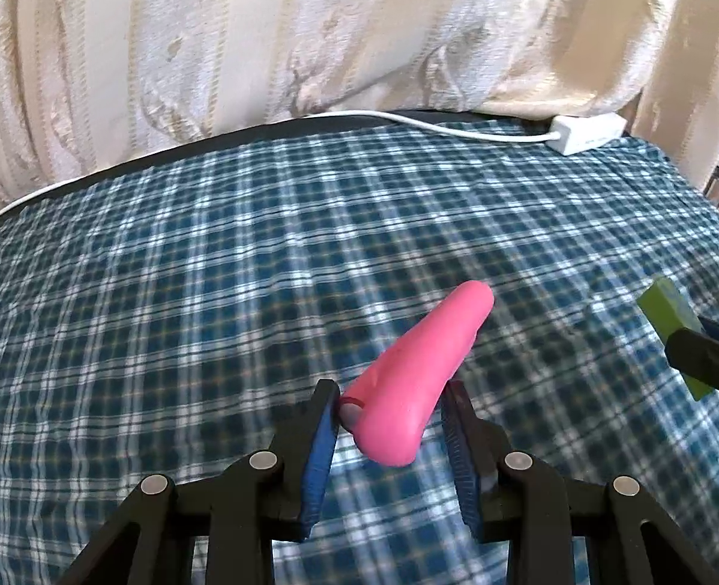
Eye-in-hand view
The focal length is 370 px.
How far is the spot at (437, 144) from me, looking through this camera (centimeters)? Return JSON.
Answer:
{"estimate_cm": 37.3}
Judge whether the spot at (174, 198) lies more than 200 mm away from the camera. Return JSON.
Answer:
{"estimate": true}
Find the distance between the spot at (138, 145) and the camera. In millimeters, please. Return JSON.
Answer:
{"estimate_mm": 360}
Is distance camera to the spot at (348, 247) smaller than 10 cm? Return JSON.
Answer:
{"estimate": false}
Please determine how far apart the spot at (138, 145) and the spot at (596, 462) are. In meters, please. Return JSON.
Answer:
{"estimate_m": 0.515}
